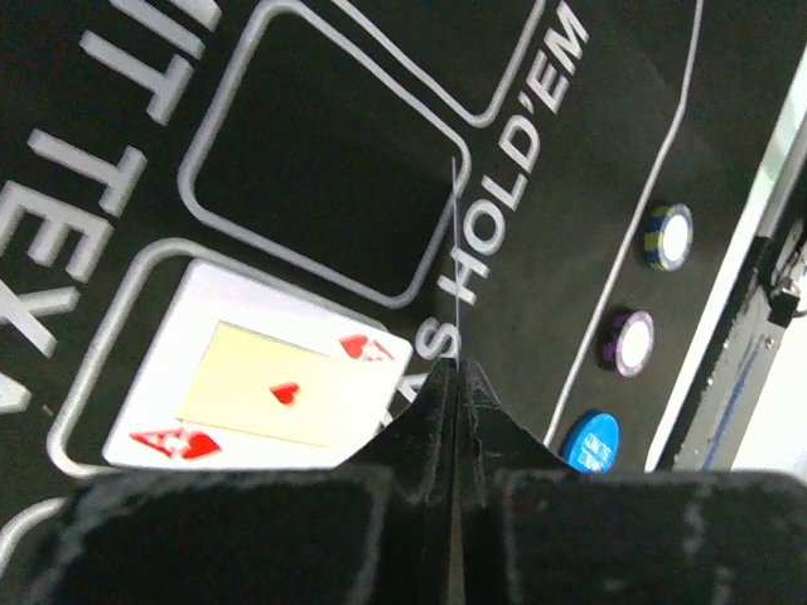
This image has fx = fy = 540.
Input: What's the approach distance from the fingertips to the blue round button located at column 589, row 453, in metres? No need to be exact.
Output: 0.05 m
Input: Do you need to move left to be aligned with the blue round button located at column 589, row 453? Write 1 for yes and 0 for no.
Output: 0
